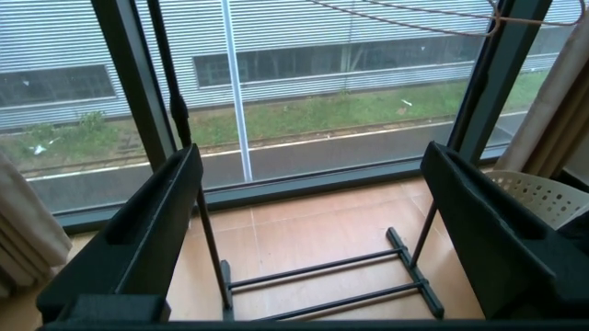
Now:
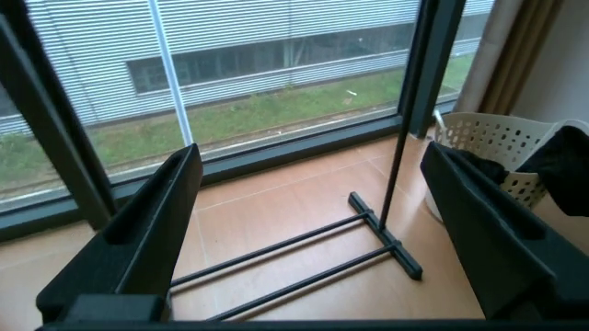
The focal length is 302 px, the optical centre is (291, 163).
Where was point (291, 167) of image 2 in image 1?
[339, 194]
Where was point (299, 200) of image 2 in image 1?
[343, 228]
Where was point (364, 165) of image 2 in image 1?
[406, 201]
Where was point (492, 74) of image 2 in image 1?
[546, 130]
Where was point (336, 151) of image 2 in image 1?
[382, 183]
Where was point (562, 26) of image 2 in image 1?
out of view
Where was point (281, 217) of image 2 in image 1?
[326, 241]
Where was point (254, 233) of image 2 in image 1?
[302, 253]
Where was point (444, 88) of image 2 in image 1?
[496, 133]
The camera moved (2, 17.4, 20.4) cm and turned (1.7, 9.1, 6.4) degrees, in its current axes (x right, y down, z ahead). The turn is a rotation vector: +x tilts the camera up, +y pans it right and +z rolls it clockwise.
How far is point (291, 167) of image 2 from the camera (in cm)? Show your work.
In image 1: (339, 194)
Lens distortion: small
Corrected for the turn = (339, 194) rotated by (-1.7, -9.1, -6.4) degrees = (294, 200)
Shift in y = 200 - 167 = 33 px
Pixels from centre = 200 - 163 = 37 px
Depth = (focal length * move down - pixels from centre * move ahead) / shift = (302 * 17.4 - 37 * 20.4) / 33 = (5254.8 - 754.8) / 33 = 4500 / 33 = 136.4 cm
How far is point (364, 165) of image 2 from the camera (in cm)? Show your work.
In image 1: (406, 201)
Lens distortion: small
Corrected for the turn = (406, 201) rotated by (-1.7, -9.1, -6.4) degrees = (358, 198)
Shift in y = 198 - 165 = 33 px
Pixels from centre = 198 - 163 = 35 px
Depth = (focal length * move down - pixels from centre * move ahead) / shift = (302 * 17.4 - 35 * 20.4) / 33 = (5254.8 - 714) / 33 = 4540.8 / 33 = 137.6 cm
